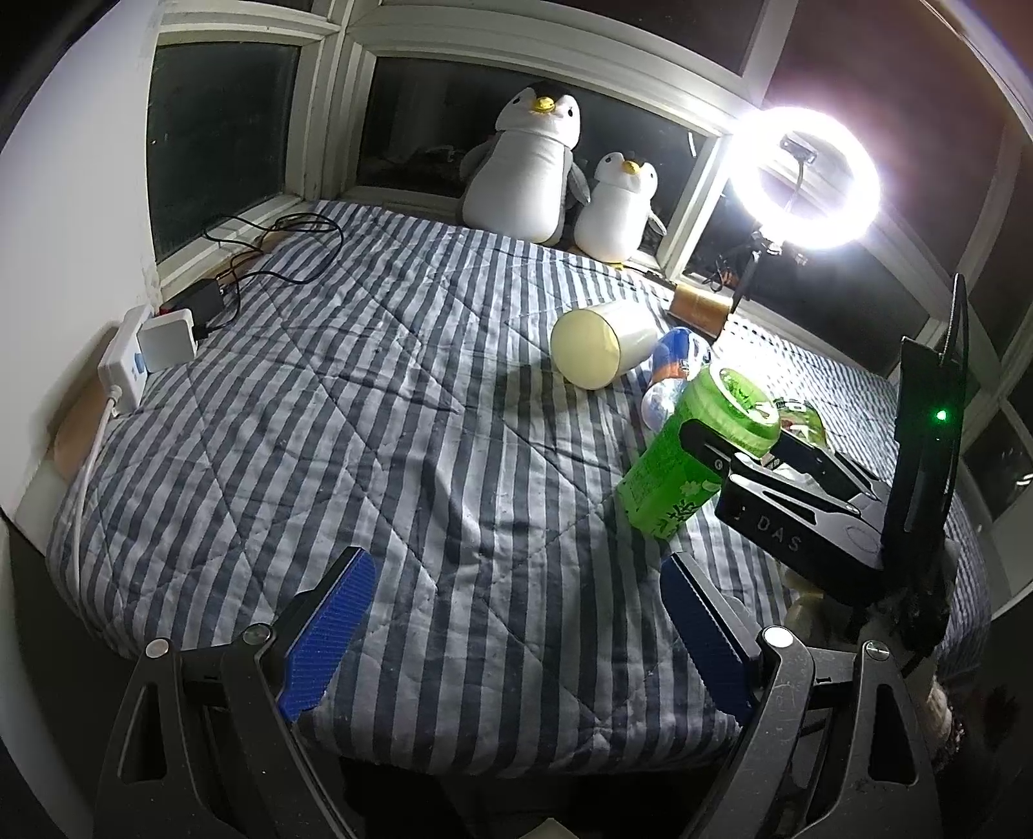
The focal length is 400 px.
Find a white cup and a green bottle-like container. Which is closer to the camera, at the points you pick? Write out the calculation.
White cup: pixel (600, 342), depth ≈ 32.3 cm
Green bottle-like container: pixel (669, 485), depth ≈ 23.6 cm
Depths: 23.6 < 32.3
Closer: green bottle-like container
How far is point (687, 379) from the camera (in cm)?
31.1
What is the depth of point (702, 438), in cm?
19.3
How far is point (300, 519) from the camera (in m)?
0.207
